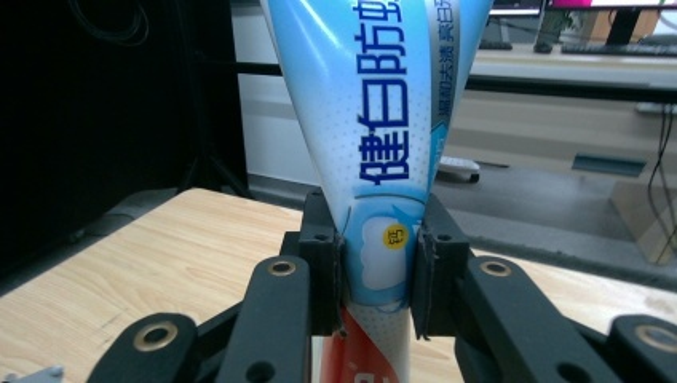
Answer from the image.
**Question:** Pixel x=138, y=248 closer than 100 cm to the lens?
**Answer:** yep

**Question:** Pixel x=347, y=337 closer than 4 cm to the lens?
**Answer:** nope

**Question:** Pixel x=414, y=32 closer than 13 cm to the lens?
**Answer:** yep

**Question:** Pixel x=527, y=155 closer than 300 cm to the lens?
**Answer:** yep

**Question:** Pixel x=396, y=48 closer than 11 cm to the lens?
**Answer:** yep

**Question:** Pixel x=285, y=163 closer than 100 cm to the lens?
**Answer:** nope

